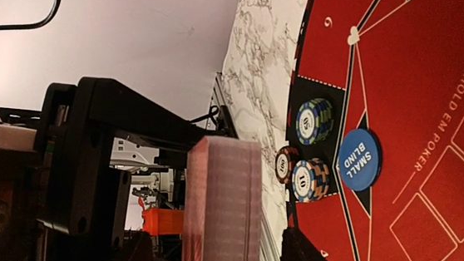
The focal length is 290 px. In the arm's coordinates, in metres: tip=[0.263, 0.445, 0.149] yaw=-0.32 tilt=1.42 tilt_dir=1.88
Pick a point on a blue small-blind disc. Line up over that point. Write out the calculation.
Blue small-blind disc: at (360, 160)
Going straight down, the gripper lands at: (437, 210)
Offset right in the picture ≈ -0.059 m
Offset up in the picture ≈ 0.050 m
Picture right, in the arm's axes = (cos(yaw), sin(yaw)) = (cos(-0.32), sin(-0.32)) = (0.949, -0.315)
Picture up, in the arm's axes = (-sin(yaw), cos(yaw)) = (0.315, 0.949)
Move = offset right × picture right + offset up × picture up = -0.059 × (0.949, -0.315) + 0.050 × (0.315, 0.949) = (-0.040, 0.066) m
New position = tip + move = (0.263, 0.445) + (-0.040, 0.066) = (0.223, 0.511) m
Length of the move = √((-0.040)² + 0.066²) = 0.077 m
Lined up before moving (within 0.02 m)? 0.077 ≥ 0.02, so no
